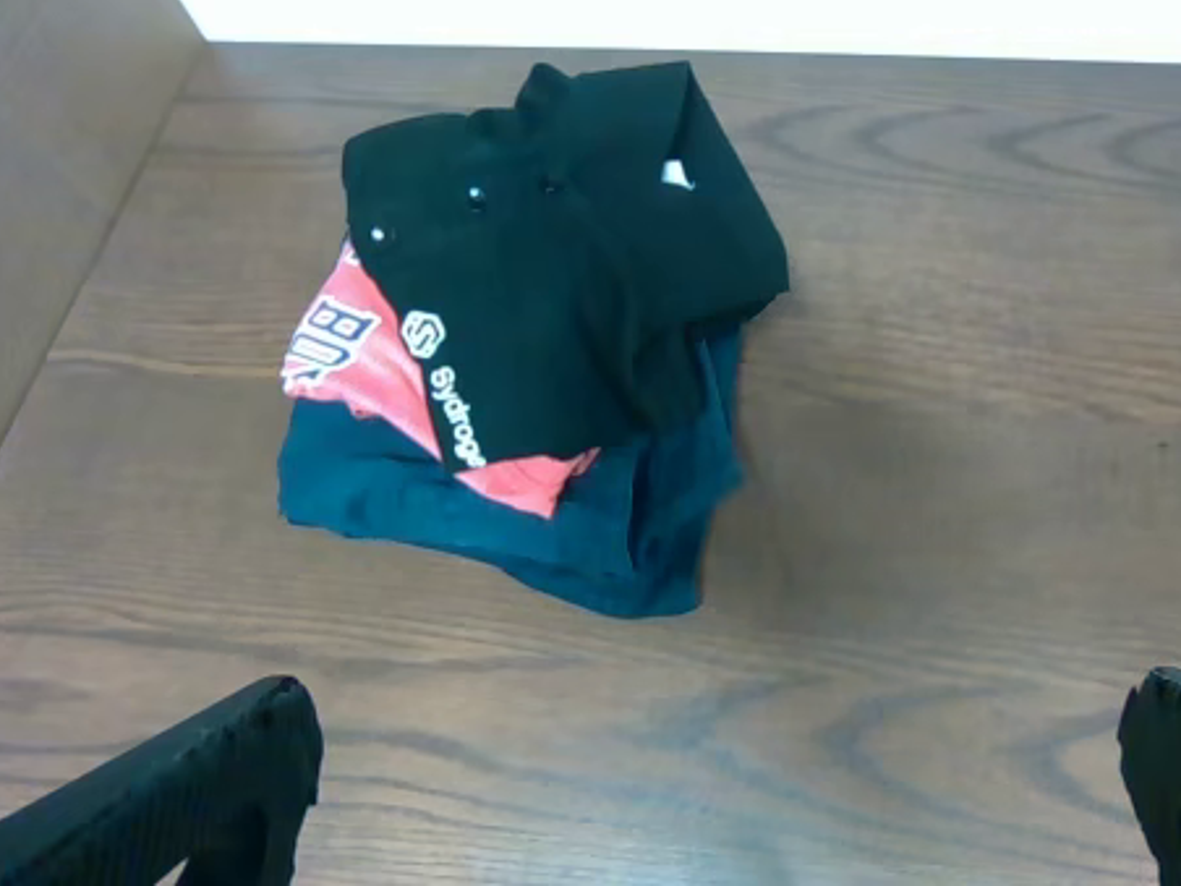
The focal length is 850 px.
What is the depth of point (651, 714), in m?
0.50
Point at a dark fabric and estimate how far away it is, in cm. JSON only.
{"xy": [573, 267], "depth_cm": 43.2}
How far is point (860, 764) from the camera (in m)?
0.48
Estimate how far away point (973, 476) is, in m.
0.55
